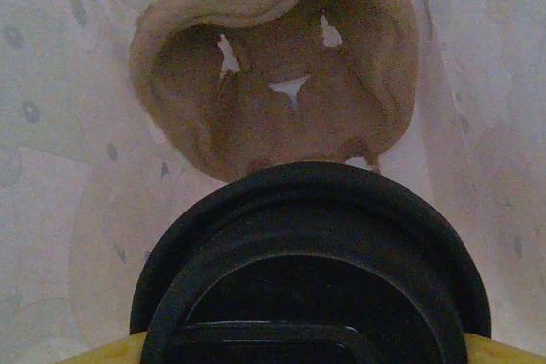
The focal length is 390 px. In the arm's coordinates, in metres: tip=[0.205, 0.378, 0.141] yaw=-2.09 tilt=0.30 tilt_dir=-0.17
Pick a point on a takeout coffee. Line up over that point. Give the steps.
Takeout coffee: at (310, 312)
Going straight down, the gripper lands at: (311, 354)
Offset right in the image ≈ 0.002 m
Offset up in the image ≈ 0.017 m
Image right, in the arm's axes = (cos(yaw), sin(yaw)) = (cos(-2.09), sin(-2.09)) = (-0.496, -0.868)
Image up, in the arm's axes = (-sin(yaw), cos(yaw)) = (0.868, -0.496)
Move = offset right × image right + offset up × image up = 0.002 × (-0.496, -0.868) + 0.017 × (0.868, -0.496) = (0.014, -0.010) m
Goal = tip + move = (0.205, 0.378) + (0.014, -0.010) = (0.219, 0.368) m
Distance to move = √(0.014² + (-0.010)²) = 0.017 m
Already lined up (within 0.02 m)? 0.017 < 0.02, so yes
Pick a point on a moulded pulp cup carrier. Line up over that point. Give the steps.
Moulded pulp cup carrier: at (277, 86)
Going straight down, the gripper lands at: (311, 354)
Offset right in the image ≈ -0.027 m
Offset up in the image ≈ 0.077 m
Image right, in the arm's axes = (cos(yaw), sin(yaw)) = (cos(-2.09), sin(-2.09)) = (-0.496, -0.868)
Image up, in the arm's axes = (-sin(yaw), cos(yaw)) = (0.868, -0.496)
Move = offset right × image right + offset up × image up = -0.027 × (-0.496, -0.868) + 0.077 × (0.868, -0.496) = (0.080, -0.015) m
Goal = tip + move = (0.205, 0.378) + (0.080, -0.015) = (0.285, 0.363) m
Distance to move = √(0.080² + (-0.015)²) = 0.081 m
Already lined up (within 0.02 m)? 0.081 ≥ 0.02, so no
